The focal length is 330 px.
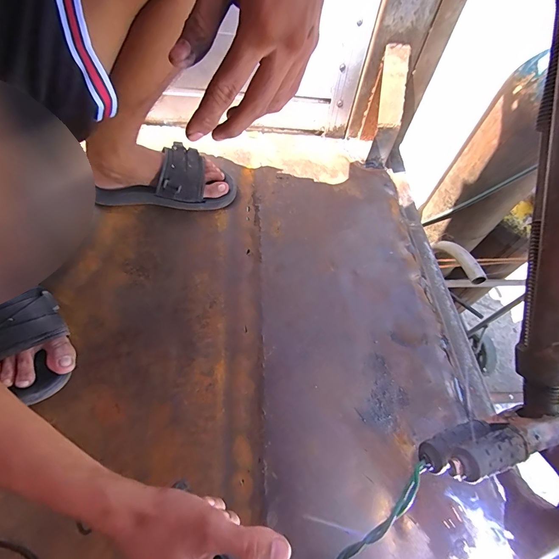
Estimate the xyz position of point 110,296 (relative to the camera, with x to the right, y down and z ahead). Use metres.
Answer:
(-0.261, 0.027, 0.505)

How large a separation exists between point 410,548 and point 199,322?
0.38 metres

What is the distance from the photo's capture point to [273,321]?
510 millimetres

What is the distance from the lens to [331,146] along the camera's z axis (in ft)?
2.52

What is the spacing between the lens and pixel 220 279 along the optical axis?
540 mm

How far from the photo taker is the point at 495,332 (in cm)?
185.0

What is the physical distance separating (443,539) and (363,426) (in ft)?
0.46

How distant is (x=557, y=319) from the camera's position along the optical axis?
0.908 ft

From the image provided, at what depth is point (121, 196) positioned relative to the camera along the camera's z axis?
0.60m

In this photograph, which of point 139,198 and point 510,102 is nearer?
point 139,198

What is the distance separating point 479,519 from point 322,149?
0.71 m

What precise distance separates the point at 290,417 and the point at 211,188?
0.42 metres

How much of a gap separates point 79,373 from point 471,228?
0.99 m

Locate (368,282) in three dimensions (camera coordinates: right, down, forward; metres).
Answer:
(0.154, 0.005, 0.562)

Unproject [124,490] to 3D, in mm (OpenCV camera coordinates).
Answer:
(-120, 163, 253)

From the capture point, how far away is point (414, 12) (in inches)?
22.51

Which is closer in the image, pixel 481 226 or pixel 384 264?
pixel 384 264

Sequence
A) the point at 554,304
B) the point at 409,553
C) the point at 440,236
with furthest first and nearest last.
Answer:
the point at 440,236 > the point at 409,553 > the point at 554,304

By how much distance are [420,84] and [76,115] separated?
2.119 ft

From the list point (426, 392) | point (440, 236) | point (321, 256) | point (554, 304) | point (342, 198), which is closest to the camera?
point (554, 304)

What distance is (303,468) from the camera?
401mm

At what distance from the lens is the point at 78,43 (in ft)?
1.08

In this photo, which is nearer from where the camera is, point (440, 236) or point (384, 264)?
point (384, 264)
